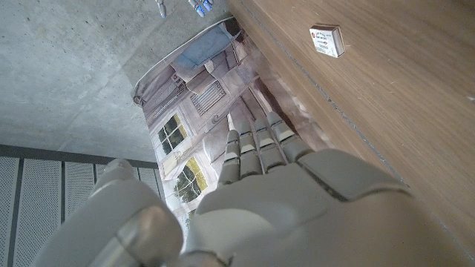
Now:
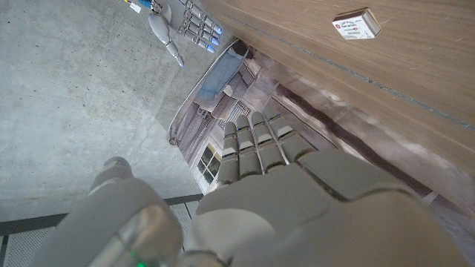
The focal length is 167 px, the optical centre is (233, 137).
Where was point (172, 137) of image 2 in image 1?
[138, 95]
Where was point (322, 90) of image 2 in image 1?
[294, 96]
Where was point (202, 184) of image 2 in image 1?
[158, 153]
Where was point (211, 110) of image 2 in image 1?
[187, 81]
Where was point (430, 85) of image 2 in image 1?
[367, 117]
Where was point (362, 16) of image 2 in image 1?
[332, 32]
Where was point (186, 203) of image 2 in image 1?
[139, 168]
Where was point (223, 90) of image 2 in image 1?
[205, 64]
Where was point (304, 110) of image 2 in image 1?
[273, 110]
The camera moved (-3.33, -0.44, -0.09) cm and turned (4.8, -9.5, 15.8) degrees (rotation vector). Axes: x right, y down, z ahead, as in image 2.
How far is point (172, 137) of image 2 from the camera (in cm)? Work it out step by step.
In image 1: (138, 95)
Lens distortion: small
Without the rotation = (138, 95) rotated by (-4.8, 9.5, -15.8) degrees = (167, 133)
Parallax in x = 167 - 172 = -5 px, too small to triangulate
Depth by eye ≈ 125.9 cm
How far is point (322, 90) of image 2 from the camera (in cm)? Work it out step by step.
In image 1: (294, 96)
Lens distortion: small
Without the rotation = (294, 96) rotated by (-4.8, 9.5, -15.8) degrees = (313, 88)
Parallax in x = 313 - 322 = -9 px, too small to triangulate
Depth by eye ≈ 65.2 cm
